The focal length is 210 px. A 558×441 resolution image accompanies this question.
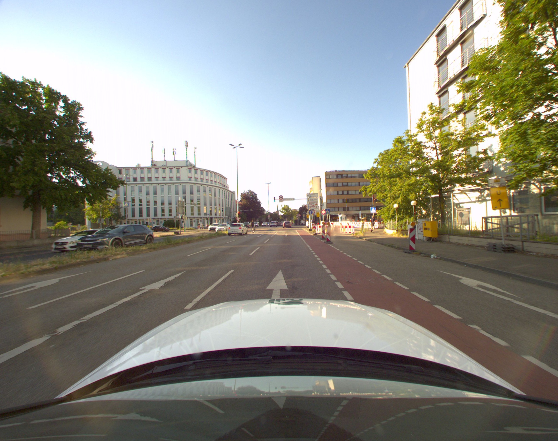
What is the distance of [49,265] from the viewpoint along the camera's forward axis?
7241 millimetres

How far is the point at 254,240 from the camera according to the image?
18.0 m

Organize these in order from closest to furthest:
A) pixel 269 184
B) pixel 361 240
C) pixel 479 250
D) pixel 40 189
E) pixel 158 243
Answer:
pixel 479 250
pixel 158 243
pixel 361 240
pixel 40 189
pixel 269 184

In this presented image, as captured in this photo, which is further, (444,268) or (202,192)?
(202,192)

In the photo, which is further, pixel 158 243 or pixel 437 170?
pixel 158 243

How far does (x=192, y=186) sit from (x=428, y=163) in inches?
2822

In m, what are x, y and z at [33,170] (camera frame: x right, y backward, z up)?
(-20.83, -17.41, 4.01)

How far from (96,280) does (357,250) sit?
10.3 meters

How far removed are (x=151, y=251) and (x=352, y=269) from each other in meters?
10.9

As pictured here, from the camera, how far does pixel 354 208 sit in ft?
237

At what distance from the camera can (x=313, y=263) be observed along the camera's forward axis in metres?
7.64

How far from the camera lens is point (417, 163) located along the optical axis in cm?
1481

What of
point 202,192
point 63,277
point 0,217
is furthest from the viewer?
point 202,192

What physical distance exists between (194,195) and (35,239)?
2129 inches

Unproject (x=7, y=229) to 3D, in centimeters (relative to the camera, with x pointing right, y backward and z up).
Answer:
(-2639, -1999, -101)

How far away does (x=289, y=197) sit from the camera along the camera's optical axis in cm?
3550

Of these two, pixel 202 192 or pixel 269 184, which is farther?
pixel 202 192

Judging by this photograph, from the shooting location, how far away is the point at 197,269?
22.7 ft

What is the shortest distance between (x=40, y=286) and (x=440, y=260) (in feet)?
41.1

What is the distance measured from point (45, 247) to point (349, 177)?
7768 cm

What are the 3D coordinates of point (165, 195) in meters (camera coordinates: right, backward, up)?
(-39.54, -70.56, 7.85)

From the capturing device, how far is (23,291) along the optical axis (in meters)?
5.01

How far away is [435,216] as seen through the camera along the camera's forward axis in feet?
66.2
